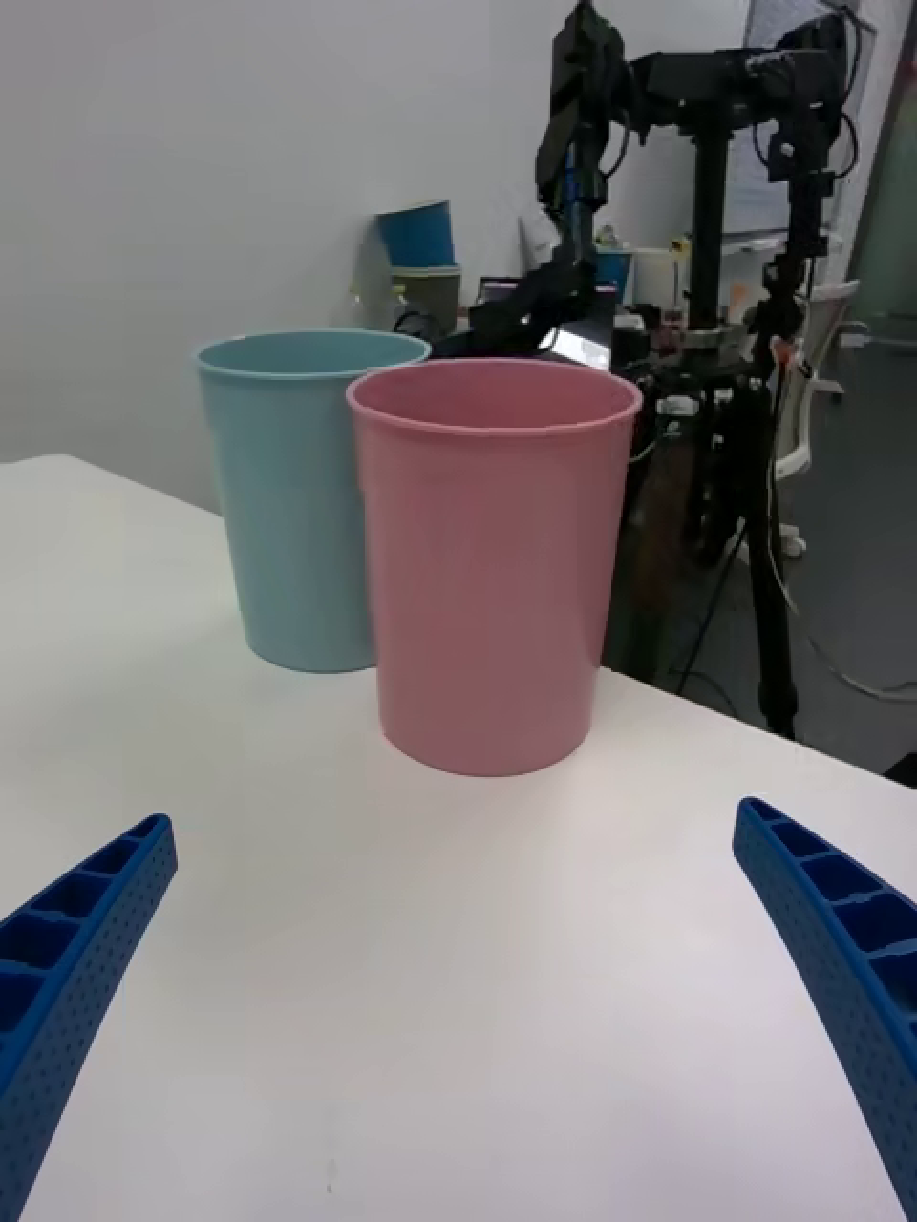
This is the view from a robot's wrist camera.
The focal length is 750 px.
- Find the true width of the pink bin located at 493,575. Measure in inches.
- I'd say 5.6 inches.
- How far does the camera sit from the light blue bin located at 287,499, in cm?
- The depth is 49.4 centimeters.
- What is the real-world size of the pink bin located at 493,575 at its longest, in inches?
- About 10.5 inches.
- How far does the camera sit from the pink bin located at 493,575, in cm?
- It's about 39.4 centimeters away.
